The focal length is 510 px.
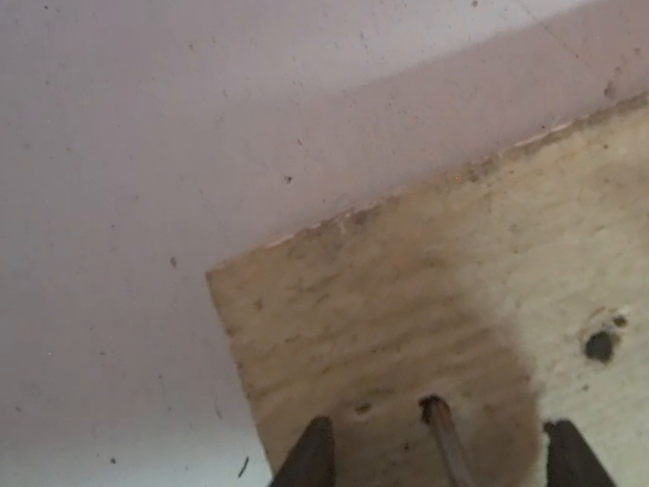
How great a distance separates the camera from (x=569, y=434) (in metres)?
0.09

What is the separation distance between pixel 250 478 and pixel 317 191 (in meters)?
0.07

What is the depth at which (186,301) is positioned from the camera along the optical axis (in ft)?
0.49

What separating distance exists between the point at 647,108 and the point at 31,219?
152 millimetres

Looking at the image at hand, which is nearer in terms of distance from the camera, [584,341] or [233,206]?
[584,341]

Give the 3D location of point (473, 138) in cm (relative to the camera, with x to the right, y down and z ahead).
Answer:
(4.1, -2.7, 13.3)

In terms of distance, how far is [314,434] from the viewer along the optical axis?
0.10 metres

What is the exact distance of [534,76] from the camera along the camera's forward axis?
12.9 centimetres

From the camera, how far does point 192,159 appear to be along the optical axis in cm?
14.5

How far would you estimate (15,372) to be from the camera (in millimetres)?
156

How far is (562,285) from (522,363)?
1.6cm

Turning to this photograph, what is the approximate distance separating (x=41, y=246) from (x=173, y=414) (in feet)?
0.17

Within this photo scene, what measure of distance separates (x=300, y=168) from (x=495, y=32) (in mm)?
64

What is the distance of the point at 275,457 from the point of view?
0.350 ft

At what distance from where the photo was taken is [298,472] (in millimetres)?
88

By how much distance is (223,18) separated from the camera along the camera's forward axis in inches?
5.54

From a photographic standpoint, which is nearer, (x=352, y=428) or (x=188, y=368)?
(x=352, y=428)

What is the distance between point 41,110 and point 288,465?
0.11 meters

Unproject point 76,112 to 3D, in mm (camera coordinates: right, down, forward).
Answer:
(-63, -34, 148)

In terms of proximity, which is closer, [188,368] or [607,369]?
[607,369]

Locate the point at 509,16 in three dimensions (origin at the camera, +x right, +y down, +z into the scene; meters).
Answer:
(0.051, -0.059, 0.128)
